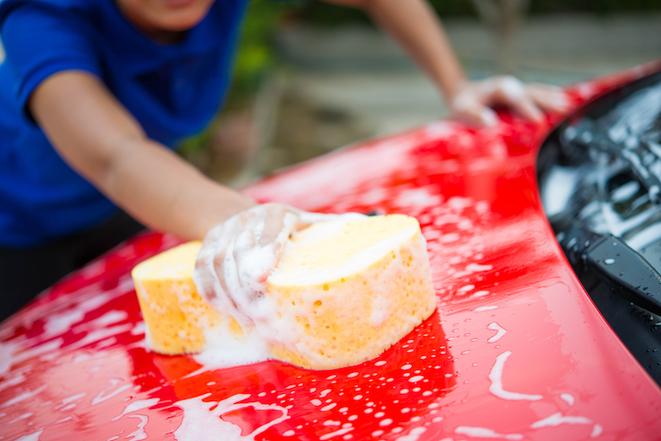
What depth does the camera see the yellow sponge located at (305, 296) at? approximately 49.2 centimetres
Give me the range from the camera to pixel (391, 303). approximately 51.1 centimetres
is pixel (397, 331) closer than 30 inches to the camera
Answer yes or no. yes
